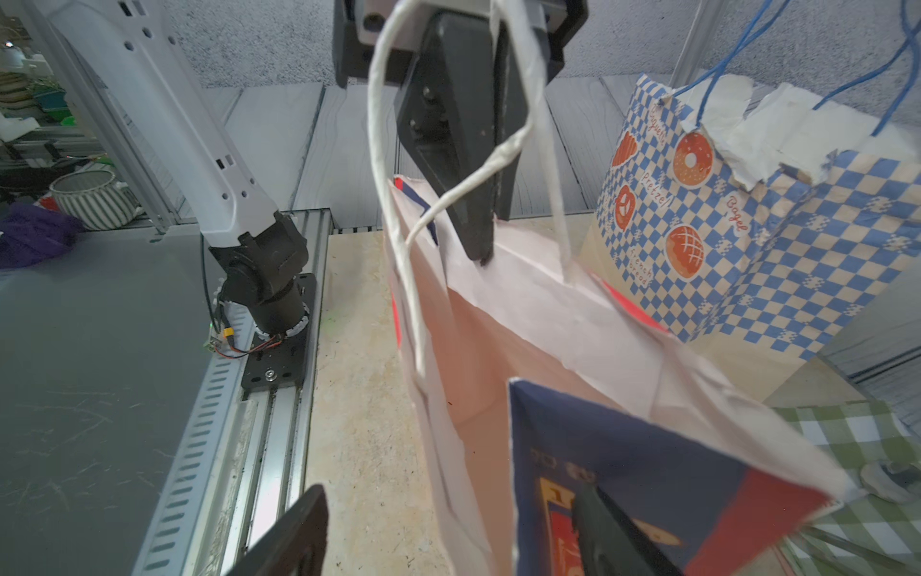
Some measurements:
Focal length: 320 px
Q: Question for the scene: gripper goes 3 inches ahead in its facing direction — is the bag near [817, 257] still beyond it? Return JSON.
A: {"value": true}
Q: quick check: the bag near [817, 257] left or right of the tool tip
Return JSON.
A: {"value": "right"}
